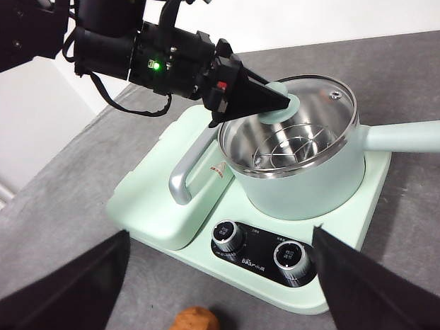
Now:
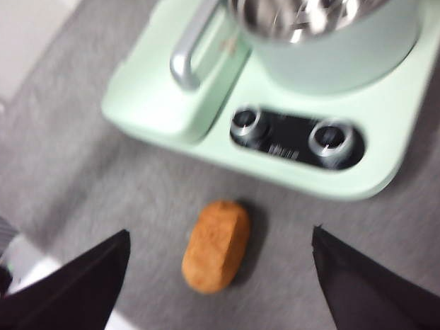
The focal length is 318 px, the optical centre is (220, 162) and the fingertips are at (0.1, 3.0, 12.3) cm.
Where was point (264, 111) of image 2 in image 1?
[240, 227]
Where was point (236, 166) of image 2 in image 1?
[214, 272]
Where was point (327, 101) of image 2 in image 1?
[291, 224]
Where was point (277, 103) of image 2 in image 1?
[251, 221]
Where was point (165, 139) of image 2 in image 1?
[156, 242]
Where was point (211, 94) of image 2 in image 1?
[199, 208]
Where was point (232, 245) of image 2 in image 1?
out of view
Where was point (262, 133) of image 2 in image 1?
[237, 246]
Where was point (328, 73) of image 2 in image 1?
[291, 201]
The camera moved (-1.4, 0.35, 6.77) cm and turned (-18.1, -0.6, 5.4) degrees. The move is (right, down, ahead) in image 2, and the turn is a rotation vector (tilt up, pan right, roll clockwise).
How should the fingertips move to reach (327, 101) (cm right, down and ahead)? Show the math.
Same point in image 1: (291, 224)
Lens distortion: small
With the camera's turn undone = (291, 224) rotated by (18.1, 0.6, -5.4) degrees = (295, 116)
Parallax in x = 295 - 327 = -32 px
Pixels from centre = 295 - 220 = 75 px
Depth = (focal length * move right - pixels from centre * move ahead) / parallax = (318 * (-1.4) - 75 * 6.77) / (-32) = (-445.2 - 507.75) / (-32) = -952.95 / (-32) = 29.8 cm
Right of the camera = (x - centre x) * depth / focal length = (327 - 220) * 29.8 / 318 = 10.0 cm
Down from the camera = (y - centre y) * depth / focal length = (101 - 162) * 29.8 / 318 = -5.7 cm
Offset = (right, down, depth) - fingertips = (10.0, -5.7, 29.8) - (0.1, 3.0, 12.3) = (9.9, -8.7, 17.5) cm
Is that point where the fingertips would close? no
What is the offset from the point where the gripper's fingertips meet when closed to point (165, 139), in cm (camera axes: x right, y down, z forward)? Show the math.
Same point in image 1: (156, 242)
Lens distortion: small
With the camera's turn undone = (156, 242) rotated by (18.1, 0.6, -5.4) degrees = (164, 145)
Parallax in y = 145 - 139 = 6 px, too small to triangulate
Depth: about 36.3 cm
Right of the camera = (x - centre x) * depth / focal length = (165 - 220) * 36.3 / 318 = -6.3 cm
Down from the camera = (y - centre y) * depth / focal length = (139 - 162) * 36.3 / 318 = -2.6 cm
Offset = (right, down, depth) - fingertips = (-6.3, -2.6, 36.3) - (0.1, 3.0, 12.3) = (-6.4, -5.6, 24.0) cm
Is that point where the fingertips would close? no
